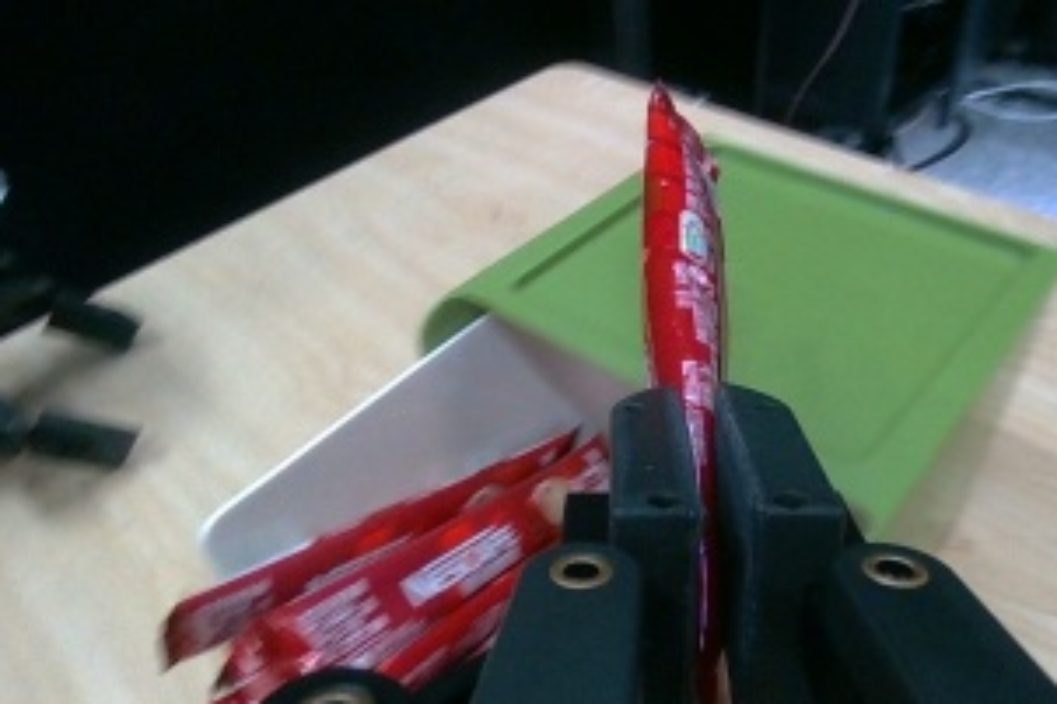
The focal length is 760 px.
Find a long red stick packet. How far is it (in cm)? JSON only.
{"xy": [215, 614], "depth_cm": 19.5}
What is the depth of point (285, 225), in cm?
51.6
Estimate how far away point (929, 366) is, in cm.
19.7
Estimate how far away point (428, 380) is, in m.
0.23
